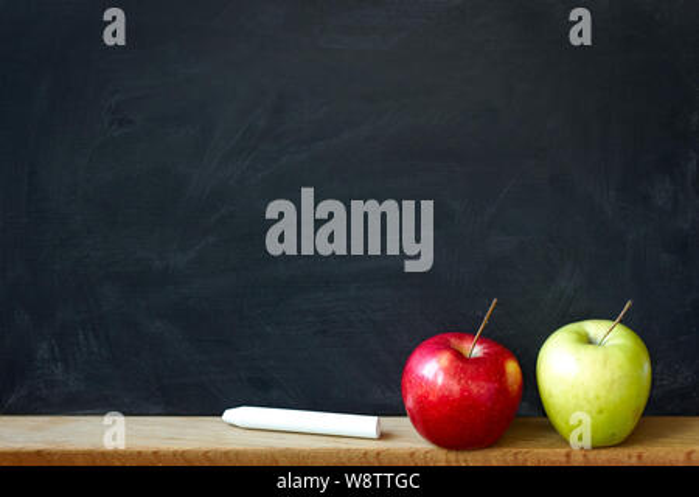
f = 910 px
(1) Give me the range from the camera to the red apple located at (462, 390).
Solution: 526 mm
(2) How far back from the lens is the spot at (608, 407)?
Solution: 529 mm
(3) Report the depth value at the white chalk stick located at (303, 421).
Solution: 569 mm
(4) Any idea how far the white chalk stick located at (303, 421) is from the red apple located at (462, 390)?
Solution: 107 mm
(5) The green apple located at (594, 379) to the spot at (472, 370), how far?
Solution: 70 mm
(6) Compute the depth of the green apple located at (594, 379) in camera coordinates.
Solution: 528 mm
